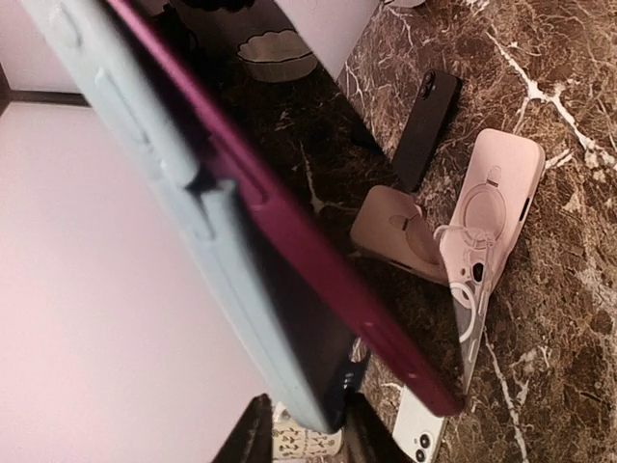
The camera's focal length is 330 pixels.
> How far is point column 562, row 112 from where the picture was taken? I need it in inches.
7.3 in
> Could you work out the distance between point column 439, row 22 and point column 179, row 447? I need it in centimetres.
82.8 cm
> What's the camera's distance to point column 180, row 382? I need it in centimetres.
58.8 cm
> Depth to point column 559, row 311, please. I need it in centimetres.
17.8 cm
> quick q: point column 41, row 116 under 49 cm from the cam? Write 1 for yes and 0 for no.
0
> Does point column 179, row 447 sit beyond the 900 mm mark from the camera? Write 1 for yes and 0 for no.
0
